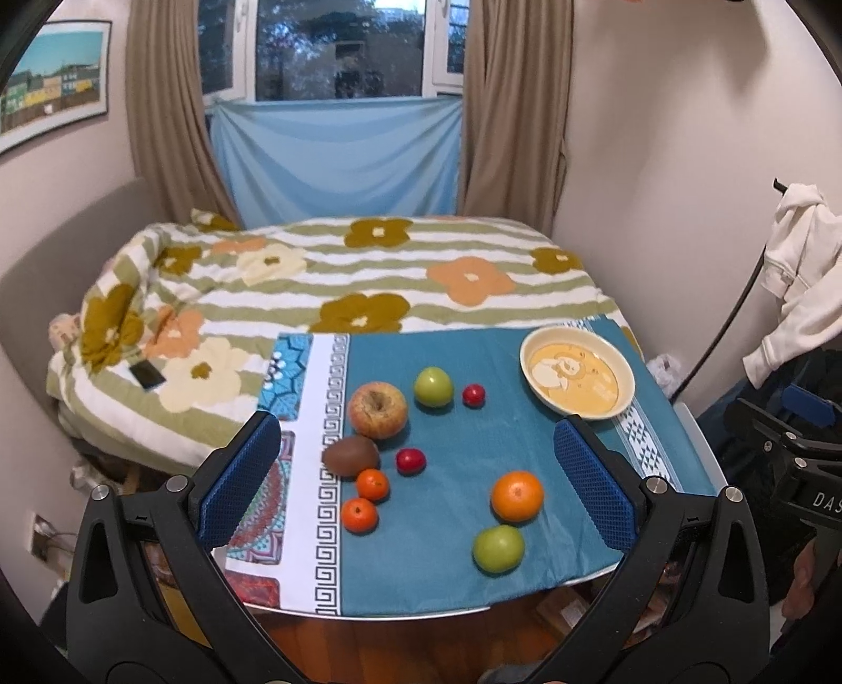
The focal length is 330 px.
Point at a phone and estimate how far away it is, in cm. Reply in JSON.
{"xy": [146, 373], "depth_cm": 63.5}
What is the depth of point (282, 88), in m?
1.17
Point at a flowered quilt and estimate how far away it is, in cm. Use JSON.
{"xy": [368, 274], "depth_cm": 104.2}
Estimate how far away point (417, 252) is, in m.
1.17
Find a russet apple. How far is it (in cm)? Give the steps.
Pixel: (378, 411)
Endpoints: (348, 411), (408, 411)
Size in pixels = 408 - 348 = 60 px
Real size ≈ 7.0 cm
Distance = focal length · real size / size in pixels = 330 · 7.0 / 60 = 38.5 cm
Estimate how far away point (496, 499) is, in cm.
29.8
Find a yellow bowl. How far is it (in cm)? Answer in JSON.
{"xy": [524, 362], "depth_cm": 46.4}
